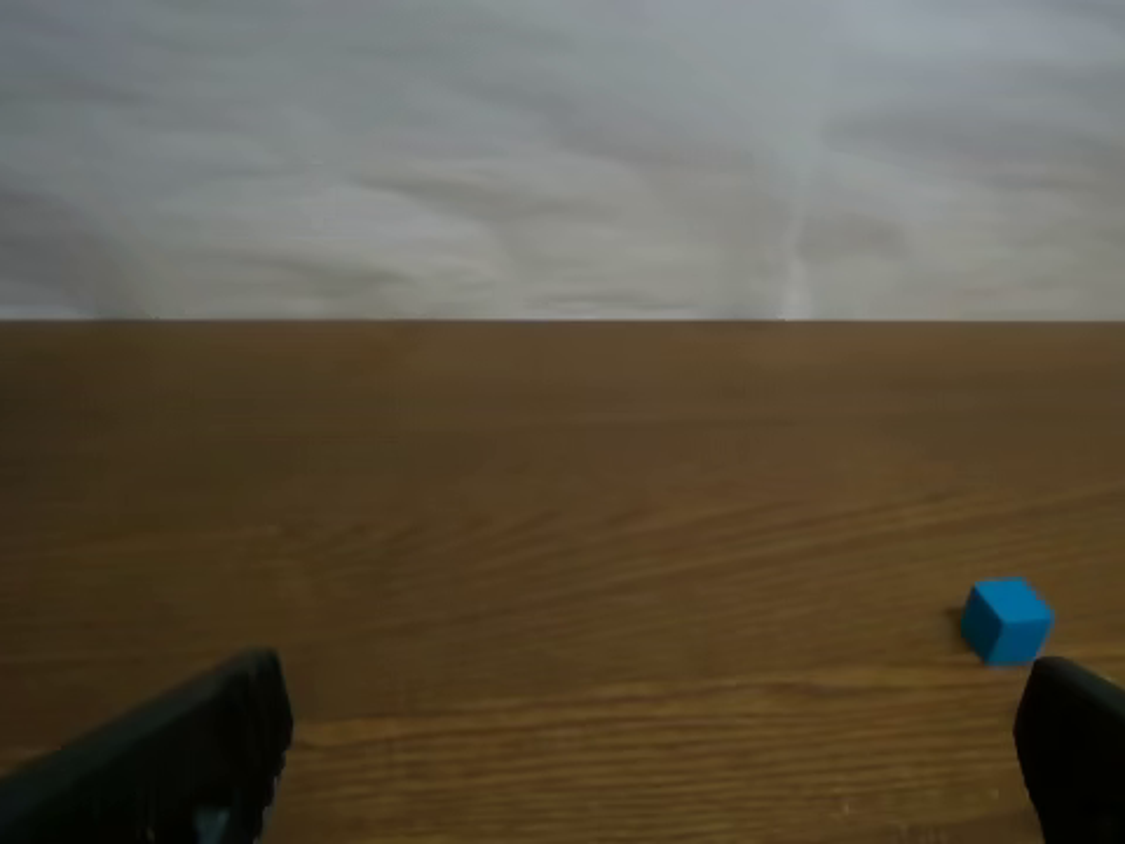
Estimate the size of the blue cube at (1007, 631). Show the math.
True size ≈ 3.9 cm
Edges: (1007, 577), (1007, 664)
Apparent size = 664 - 577 = 87 px
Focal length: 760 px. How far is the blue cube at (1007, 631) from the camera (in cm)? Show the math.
Distance from the camera = focal length × true size / apparent size = 760 × 3.9 / 87 = 34.1 cm
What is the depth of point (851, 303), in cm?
69.0
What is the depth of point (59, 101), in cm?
50.3
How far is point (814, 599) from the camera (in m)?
0.375
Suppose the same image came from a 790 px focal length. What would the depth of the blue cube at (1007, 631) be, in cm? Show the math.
Distance from the camera = focal length × true size / apparent size = 790 × 3.9 / 87 = 35.4 cm
